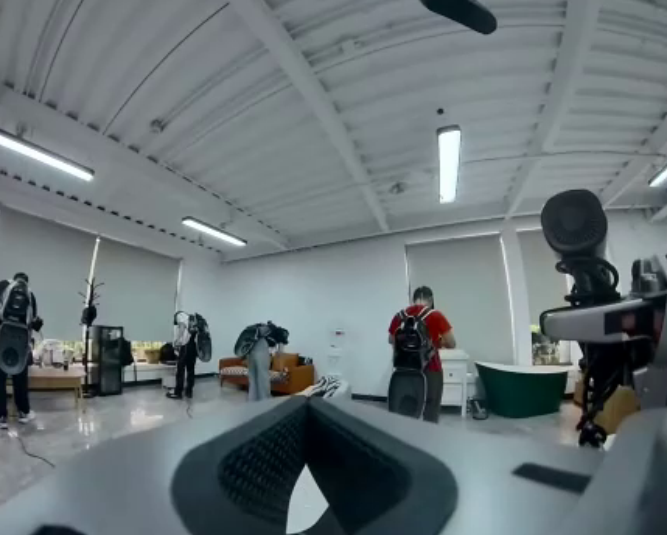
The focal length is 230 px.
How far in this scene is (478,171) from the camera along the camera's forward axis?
8.201 feet

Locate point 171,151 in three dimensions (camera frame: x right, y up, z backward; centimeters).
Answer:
(-159.2, 121.2, -193.3)

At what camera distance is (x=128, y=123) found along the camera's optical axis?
57.67 inches

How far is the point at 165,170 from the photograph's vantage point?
2.119 meters

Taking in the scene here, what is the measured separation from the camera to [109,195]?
237.5cm

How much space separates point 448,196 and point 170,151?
9.679ft

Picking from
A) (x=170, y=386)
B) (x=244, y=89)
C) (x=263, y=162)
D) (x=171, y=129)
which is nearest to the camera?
(x=244, y=89)

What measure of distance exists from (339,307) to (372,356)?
96.3 cm

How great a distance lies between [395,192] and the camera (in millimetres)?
2316

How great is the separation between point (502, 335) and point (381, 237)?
95.09 inches

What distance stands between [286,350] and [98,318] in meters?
3.328

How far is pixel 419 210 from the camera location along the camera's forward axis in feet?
11.300

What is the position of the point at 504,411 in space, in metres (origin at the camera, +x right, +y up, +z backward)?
(2.099, -1.659, -2.227)

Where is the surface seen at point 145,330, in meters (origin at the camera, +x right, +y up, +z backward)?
(-3.417, -1.117, -3.393)

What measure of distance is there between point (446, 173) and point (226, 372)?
424.4cm

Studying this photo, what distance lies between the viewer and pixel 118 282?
3.072 meters

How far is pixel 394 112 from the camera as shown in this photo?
1.792 m

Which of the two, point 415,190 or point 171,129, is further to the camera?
point 415,190

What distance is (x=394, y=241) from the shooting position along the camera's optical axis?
3.846m

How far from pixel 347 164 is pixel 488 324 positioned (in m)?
2.972

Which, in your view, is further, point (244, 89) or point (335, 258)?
point (335, 258)

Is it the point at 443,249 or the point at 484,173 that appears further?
the point at 443,249

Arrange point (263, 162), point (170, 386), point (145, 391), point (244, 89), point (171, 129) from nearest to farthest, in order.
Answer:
point (244, 89), point (171, 129), point (263, 162), point (145, 391), point (170, 386)
